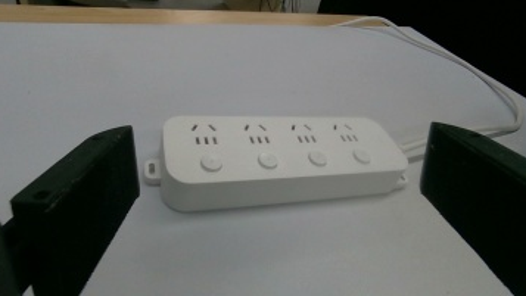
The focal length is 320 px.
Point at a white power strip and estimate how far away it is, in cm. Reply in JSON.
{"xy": [240, 161], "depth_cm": 22.8}
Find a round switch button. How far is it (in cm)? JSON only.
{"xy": [209, 159], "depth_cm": 22.0}
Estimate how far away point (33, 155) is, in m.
0.231
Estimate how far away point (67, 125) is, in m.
0.260
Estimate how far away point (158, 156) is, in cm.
25.5
